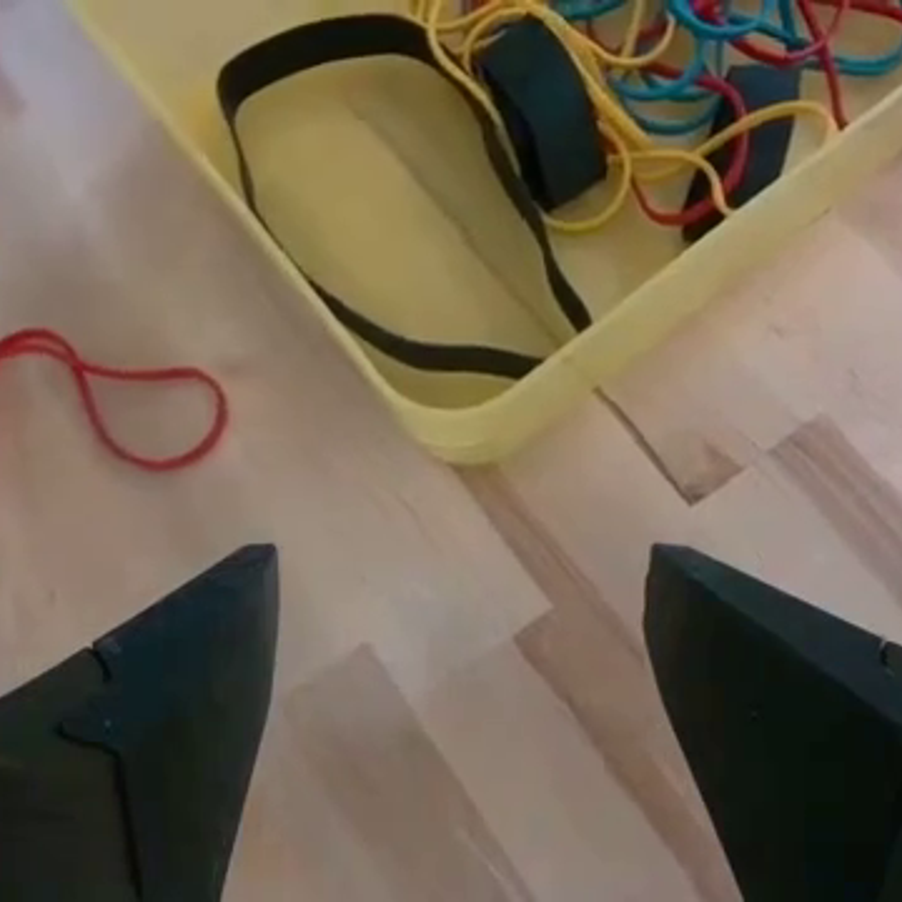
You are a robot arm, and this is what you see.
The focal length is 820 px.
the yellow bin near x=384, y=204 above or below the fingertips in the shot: above
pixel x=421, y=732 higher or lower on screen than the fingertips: lower
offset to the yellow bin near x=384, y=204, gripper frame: 1.5 cm to the left, 3.9 cm up and 16.2 cm forward
